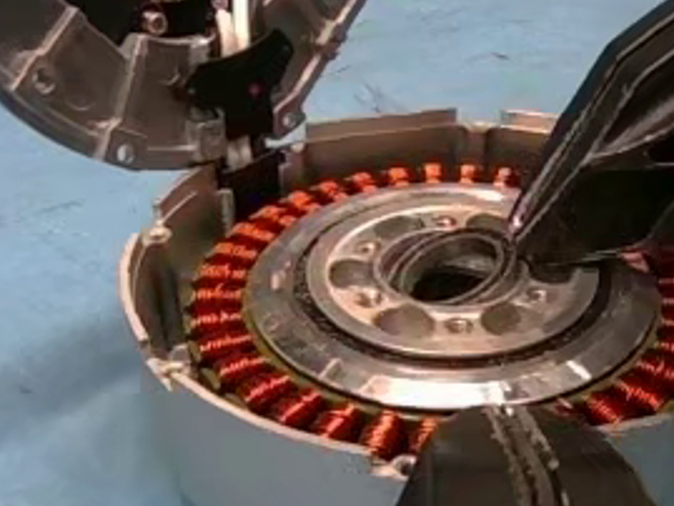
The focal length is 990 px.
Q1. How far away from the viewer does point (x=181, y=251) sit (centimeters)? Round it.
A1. 16

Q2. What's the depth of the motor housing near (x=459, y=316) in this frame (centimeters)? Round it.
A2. 14

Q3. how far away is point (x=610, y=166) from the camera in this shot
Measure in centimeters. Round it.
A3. 13

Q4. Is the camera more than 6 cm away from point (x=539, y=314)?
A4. yes

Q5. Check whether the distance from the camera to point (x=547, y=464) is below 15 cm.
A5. yes

